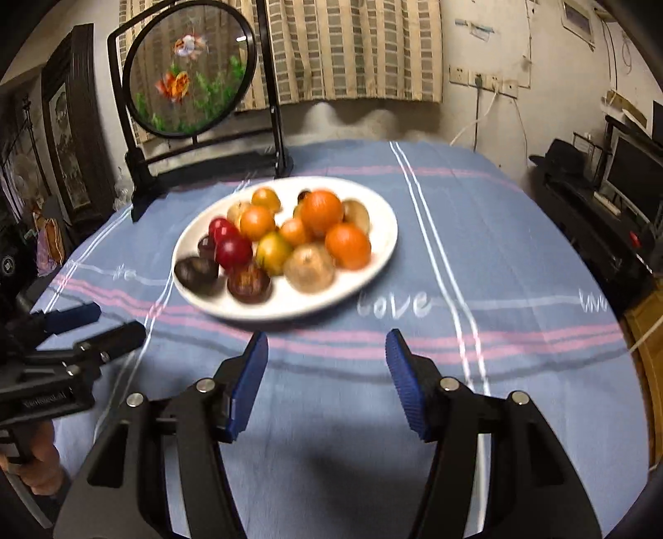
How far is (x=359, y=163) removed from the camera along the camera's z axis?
1.427ft

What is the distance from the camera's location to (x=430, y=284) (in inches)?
8.81

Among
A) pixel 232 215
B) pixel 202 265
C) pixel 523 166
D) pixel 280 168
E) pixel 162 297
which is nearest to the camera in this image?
pixel 202 265

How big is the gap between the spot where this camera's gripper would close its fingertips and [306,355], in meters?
0.07

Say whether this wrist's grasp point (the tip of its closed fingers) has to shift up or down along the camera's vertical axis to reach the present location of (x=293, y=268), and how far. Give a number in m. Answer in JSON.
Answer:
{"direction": "up", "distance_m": 0.039}

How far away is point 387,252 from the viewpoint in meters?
0.22

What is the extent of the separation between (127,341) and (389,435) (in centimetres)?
17.3

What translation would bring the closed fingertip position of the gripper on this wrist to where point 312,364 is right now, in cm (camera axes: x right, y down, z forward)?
(-1.3, 3.4, 5.3)

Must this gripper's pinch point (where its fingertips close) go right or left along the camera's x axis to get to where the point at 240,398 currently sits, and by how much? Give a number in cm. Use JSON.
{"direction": "left", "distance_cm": 3.0}

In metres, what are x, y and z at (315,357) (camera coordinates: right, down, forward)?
(-0.009, 0.066, 0.186)

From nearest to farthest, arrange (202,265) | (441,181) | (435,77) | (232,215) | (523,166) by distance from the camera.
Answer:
(202,265) → (232,215) → (441,181) → (435,77) → (523,166)

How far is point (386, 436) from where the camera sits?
0.447ft

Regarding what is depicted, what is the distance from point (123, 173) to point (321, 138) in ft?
4.06

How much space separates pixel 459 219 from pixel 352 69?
77.7 cm

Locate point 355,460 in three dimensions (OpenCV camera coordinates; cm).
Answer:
(1.7, 11.9, 12.7)

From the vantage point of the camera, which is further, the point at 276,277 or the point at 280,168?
the point at 280,168

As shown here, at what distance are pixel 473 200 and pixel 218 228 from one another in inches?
13.40

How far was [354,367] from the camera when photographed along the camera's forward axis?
0.579 ft

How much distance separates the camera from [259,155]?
429mm

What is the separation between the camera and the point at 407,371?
8.5 cm

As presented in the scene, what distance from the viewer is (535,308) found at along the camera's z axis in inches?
6.95

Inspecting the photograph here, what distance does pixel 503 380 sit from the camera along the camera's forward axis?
142mm

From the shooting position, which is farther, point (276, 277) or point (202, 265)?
point (276, 277)

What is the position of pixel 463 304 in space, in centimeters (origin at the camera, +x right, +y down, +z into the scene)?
(11.7, 2.9, 19.8)

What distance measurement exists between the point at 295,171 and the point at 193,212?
0.20 metres

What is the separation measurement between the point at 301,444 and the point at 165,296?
0.22 metres

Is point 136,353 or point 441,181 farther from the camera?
point 441,181
